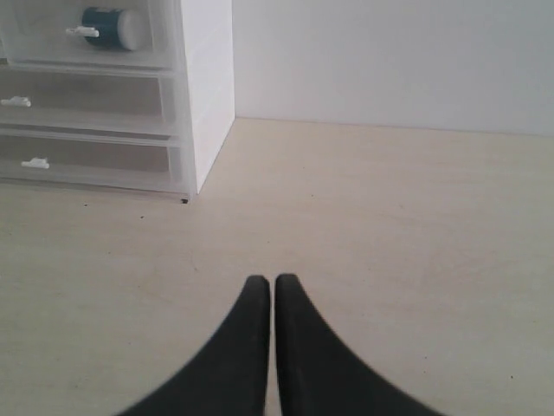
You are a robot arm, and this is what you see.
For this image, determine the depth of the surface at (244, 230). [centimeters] About 44.1 cm from the camera.
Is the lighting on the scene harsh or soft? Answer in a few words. Soft and even
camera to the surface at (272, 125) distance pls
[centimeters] Around 66.4 cm.
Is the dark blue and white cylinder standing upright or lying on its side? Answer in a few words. Lying on its side
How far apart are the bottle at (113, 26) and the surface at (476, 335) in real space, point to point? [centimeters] Straight line: 41.0 cm.
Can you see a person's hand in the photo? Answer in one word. No
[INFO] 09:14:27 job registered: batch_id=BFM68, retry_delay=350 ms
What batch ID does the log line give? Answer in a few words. BFM68
